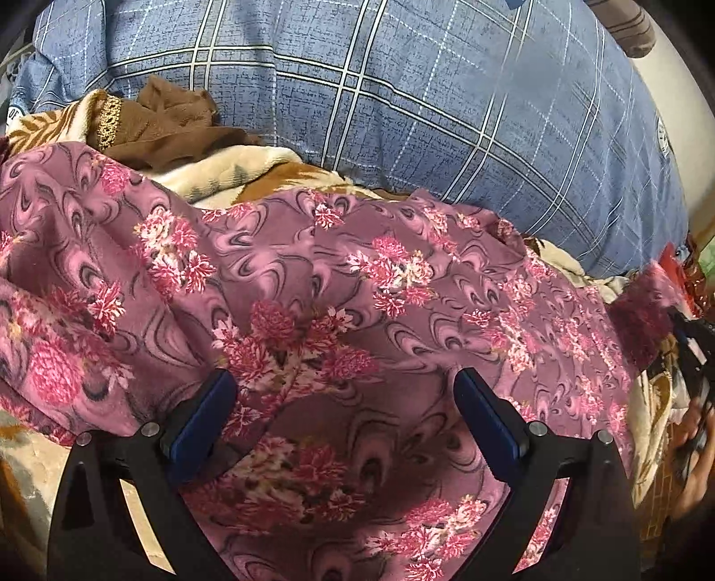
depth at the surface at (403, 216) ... 193 millimetres
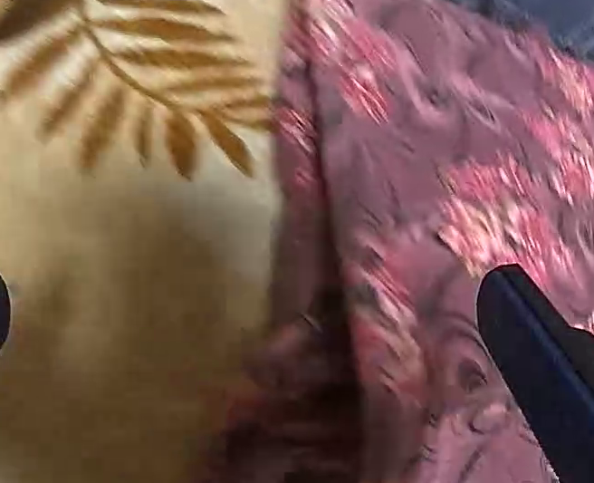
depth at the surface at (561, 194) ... 216 millimetres
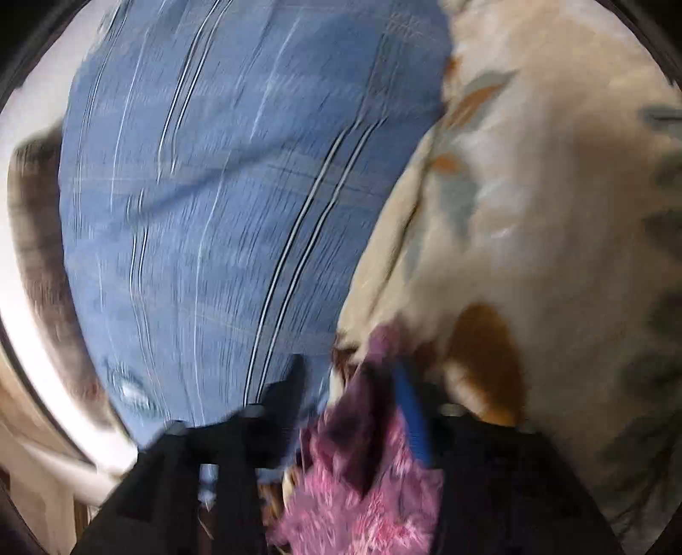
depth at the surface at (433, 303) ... 153 millimetres
